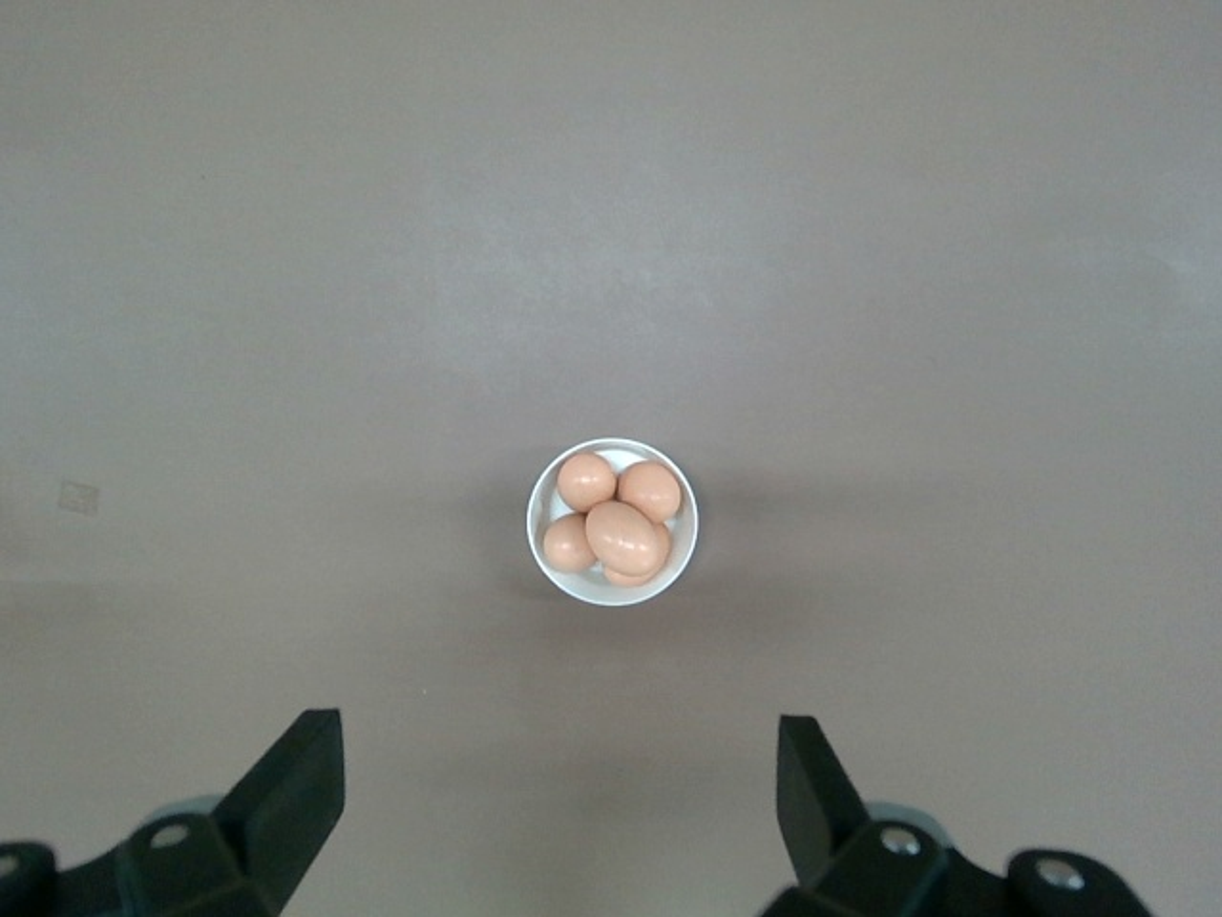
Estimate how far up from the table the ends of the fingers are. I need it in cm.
The tips are 40.0 cm up.
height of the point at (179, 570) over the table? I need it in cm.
It's 0.0 cm up.
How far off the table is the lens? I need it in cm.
It's 55.4 cm up.
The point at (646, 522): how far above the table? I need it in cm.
It's 4.9 cm up.
